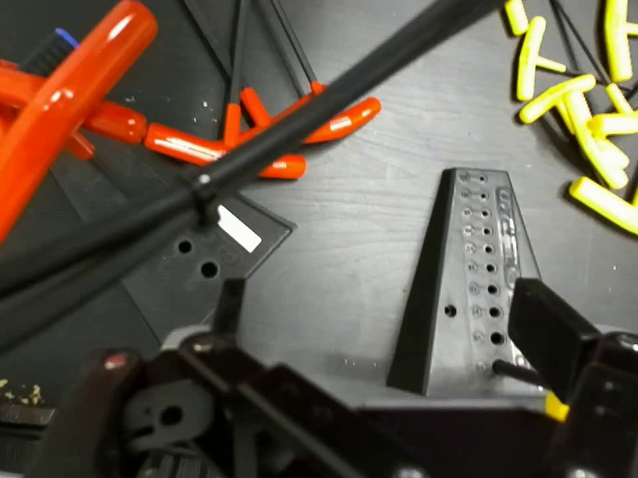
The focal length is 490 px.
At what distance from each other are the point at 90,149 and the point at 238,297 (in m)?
0.292

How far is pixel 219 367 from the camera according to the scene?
4.14 inches

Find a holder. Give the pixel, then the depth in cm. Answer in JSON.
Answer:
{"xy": [176, 287], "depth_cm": 36.5}

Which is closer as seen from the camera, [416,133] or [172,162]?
[172,162]

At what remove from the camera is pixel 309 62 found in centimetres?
43.5

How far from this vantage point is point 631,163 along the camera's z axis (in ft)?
1.613

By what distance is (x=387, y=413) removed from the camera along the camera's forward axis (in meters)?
0.098

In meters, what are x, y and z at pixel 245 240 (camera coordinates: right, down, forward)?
(-0.057, 0.001, 0.373)

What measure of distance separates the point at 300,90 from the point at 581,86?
0.849 ft

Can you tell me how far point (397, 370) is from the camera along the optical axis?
423 millimetres

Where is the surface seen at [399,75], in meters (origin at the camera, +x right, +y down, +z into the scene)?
(0.073, -0.150, 0.451)

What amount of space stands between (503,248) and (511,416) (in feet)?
1.184

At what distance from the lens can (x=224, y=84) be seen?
1.381 ft

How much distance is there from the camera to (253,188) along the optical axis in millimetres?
421

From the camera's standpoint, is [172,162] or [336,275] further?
[336,275]

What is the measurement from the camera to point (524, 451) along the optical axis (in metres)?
0.087

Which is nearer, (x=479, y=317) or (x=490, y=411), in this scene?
(x=490, y=411)

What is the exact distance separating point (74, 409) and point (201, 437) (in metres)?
0.033
